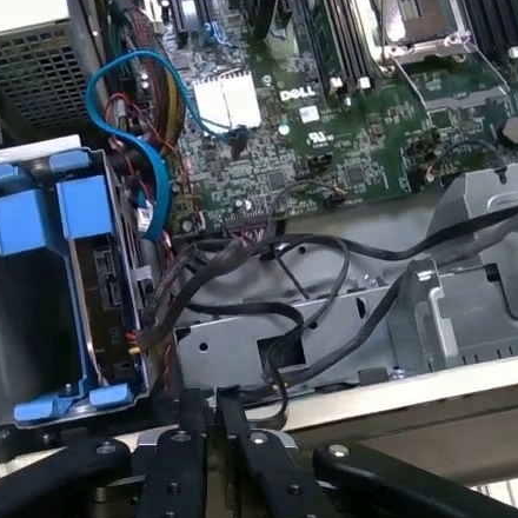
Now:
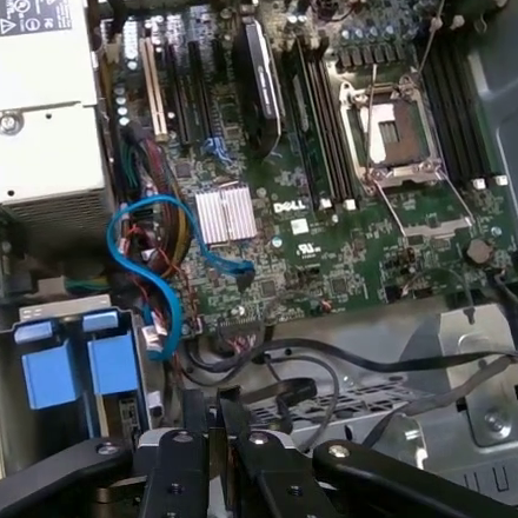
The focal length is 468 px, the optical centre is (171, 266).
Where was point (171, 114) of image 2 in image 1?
[165, 2]
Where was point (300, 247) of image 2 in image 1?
[311, 136]
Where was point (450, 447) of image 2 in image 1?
[479, 320]
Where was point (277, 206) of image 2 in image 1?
[284, 94]
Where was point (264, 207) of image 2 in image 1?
[269, 96]
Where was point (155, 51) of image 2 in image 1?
out of view
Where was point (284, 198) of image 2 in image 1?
[291, 85]
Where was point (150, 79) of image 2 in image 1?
out of view
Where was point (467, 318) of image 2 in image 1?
[498, 177]
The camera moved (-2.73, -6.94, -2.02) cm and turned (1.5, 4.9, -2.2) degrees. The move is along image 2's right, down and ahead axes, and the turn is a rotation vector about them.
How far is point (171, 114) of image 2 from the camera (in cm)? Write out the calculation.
Match in image 1: (165, 2)
Lens distortion: small
Without the rotation = (165, 2) rotated by (-1.5, -4.9, 2.2) degrees = (135, 16)
Disparity in y = 16 − 114 = -98 px
Pixels from centre = 16 − 266 = -250 px
Depth = (focal length × move down − pixels from centre × move ahead) / disparity = (468 × (-6.94) − (-250) × (-2.02)) / (-98) = (-3247.92 − 505) / (-98) = -3752.92 / (-98) = 38.3 cm
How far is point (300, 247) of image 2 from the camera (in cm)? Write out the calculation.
Match in image 1: (311, 136)
Lens distortion: small
Without the rotation = (311, 136) rotated by (-1.5, -4.9, 2.2) degrees = (272, 156)
Disparity in y = 156 − 247 = -91 px
Pixels from centre = 156 − 266 = -110 px
Depth = (focal length × move down − pixels from centre × move ahead) / disparity = (468 × (-6.94) − (-110) × (-2.02)) / (-91) = (-3247.92 − 222.2) / (-91) = -3470.12 / (-91) = 38.1 cm
